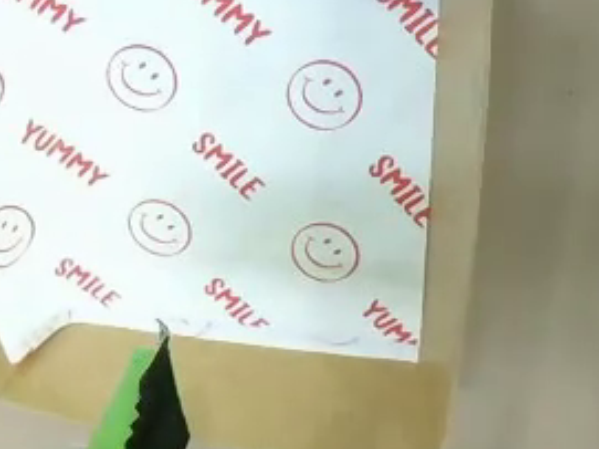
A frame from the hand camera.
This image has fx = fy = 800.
Compute the depth of the point at (74, 120) in camera coordinates.
(1) 73cm (2) 10cm (3) 38cm (4) 20cm
4
What distance is the point at (511, 43) from the camera at?
(1) 17cm (2) 37cm (3) 80cm
1
What is the distance between the camera and the point at (25, 255)?
(1) 45cm (2) 22cm
2
Tell me how far into the scene the point at (290, 1) sits, measured from the camera.
(1) 17cm (2) 28cm
1
